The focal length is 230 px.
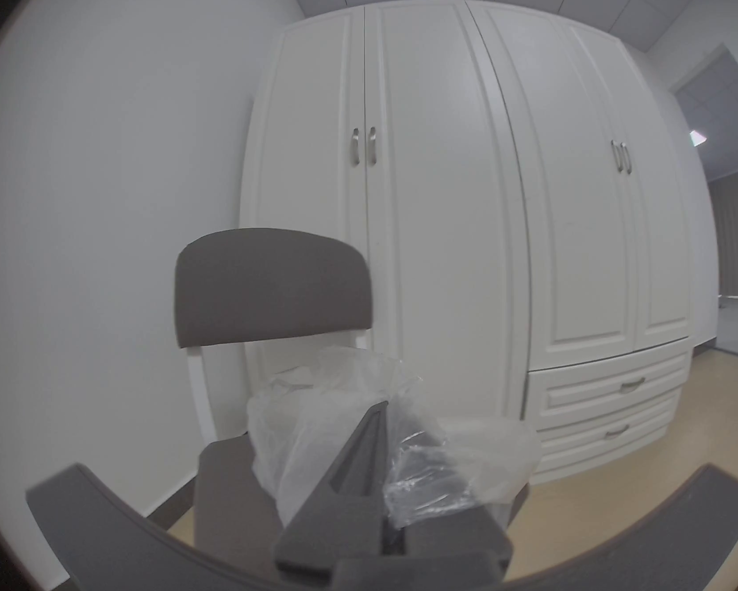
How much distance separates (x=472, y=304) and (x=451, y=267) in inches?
4.08

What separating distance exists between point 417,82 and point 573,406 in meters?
1.03

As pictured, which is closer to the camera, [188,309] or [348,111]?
[188,309]

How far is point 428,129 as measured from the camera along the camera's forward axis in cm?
50.1

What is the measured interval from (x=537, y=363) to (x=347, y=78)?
0.98 m

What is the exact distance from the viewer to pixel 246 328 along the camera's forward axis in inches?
14.36

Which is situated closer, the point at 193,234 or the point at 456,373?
the point at 456,373

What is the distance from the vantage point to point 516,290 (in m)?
0.49

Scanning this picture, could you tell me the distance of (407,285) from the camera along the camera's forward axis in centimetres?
54.1

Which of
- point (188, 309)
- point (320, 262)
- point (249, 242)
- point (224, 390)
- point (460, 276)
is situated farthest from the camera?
point (224, 390)

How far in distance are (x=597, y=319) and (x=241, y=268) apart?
2.774 ft

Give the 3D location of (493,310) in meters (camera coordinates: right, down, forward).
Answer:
(0.299, 0.038, 0.503)

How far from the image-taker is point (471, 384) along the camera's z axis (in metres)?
0.53

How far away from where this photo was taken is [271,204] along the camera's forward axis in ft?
1.98

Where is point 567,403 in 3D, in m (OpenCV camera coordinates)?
(0.540, 0.308, 0.461)

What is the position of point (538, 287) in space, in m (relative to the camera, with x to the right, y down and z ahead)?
(0.414, -0.017, 0.475)

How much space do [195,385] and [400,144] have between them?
68.4cm

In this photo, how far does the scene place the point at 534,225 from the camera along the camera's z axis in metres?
0.47

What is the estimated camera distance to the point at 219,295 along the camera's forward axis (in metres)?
0.34

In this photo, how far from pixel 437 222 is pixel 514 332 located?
0.33 m

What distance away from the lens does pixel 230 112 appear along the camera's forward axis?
25.32 inches

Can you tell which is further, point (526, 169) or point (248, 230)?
point (526, 169)

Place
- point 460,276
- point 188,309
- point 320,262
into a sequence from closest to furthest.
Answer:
point 188,309 < point 320,262 < point 460,276
